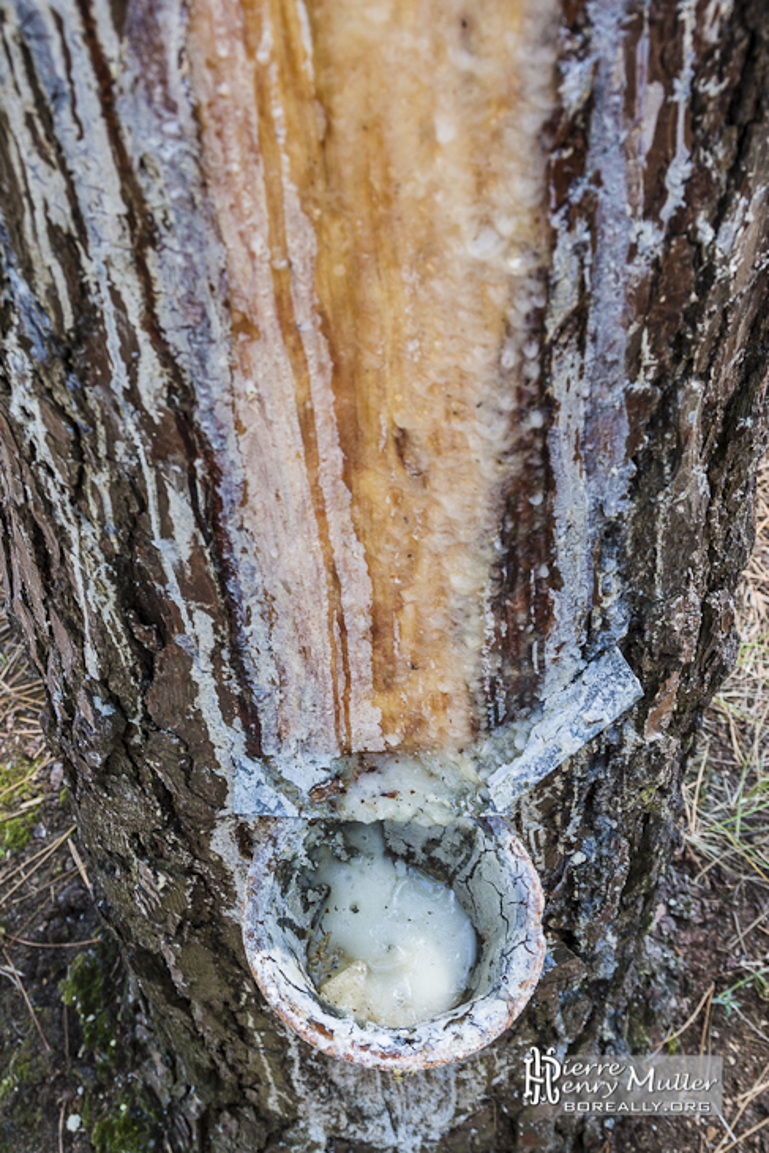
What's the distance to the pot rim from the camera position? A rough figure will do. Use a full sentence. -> The estimated depth of the pot rim from the camera is 48 centimetres.
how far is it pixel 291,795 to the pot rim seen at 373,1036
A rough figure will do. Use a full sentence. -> The actual distance between pixel 291,795 and the pot rim seen at 373,1036 is close to 12 centimetres.
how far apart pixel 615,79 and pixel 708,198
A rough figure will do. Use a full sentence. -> Between pixel 615,79 and pixel 708,198, the distance is 6 centimetres.
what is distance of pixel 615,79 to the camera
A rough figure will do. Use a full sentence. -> The camera is separated from pixel 615,79 by 38 centimetres.
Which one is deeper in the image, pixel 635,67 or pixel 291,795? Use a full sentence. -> Of pixel 291,795 and pixel 635,67, the one sitting further away is pixel 291,795.
